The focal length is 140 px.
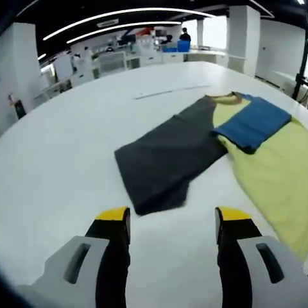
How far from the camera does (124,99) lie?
423 millimetres

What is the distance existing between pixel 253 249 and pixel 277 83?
5.08 meters

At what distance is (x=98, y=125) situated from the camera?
335mm

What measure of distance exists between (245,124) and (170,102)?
0.678ft

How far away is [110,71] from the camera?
1.78 meters

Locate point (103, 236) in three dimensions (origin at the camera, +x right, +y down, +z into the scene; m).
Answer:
(-0.033, 0.051, 0.070)

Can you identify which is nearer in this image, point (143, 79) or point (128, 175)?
point (128, 175)

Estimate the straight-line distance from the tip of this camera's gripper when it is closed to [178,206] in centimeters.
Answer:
4.3

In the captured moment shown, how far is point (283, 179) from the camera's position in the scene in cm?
14.4

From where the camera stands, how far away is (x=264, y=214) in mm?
121

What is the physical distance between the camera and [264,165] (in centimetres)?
17.1

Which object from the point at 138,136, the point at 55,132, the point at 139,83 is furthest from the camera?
the point at 139,83

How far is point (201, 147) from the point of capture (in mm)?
218

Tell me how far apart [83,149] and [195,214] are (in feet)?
0.85

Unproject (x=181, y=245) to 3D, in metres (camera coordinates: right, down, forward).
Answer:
(0.027, 0.104, 0.126)

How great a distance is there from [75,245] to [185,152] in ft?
0.64

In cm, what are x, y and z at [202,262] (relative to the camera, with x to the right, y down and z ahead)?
(4.8, 11.9, 10.7)

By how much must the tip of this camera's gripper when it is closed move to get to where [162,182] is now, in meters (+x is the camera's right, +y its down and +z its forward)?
(-0.003, -0.011, 0.061)

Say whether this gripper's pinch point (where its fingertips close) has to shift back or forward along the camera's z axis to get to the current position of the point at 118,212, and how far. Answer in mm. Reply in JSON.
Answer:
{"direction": "back", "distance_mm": 26}

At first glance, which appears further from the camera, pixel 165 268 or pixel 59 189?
pixel 59 189

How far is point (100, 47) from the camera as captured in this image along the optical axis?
409.1cm

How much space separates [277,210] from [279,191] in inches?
1.36

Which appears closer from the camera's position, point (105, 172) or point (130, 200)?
point (130, 200)

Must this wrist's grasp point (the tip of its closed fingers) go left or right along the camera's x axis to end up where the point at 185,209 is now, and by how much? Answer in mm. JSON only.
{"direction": "right", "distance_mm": 24}

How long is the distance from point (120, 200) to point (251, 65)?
4713mm

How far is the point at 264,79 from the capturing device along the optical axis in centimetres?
291.1

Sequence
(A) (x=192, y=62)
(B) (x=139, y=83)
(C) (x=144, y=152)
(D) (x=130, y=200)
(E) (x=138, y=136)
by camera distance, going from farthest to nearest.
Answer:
(A) (x=192, y=62) → (B) (x=139, y=83) → (E) (x=138, y=136) → (C) (x=144, y=152) → (D) (x=130, y=200)
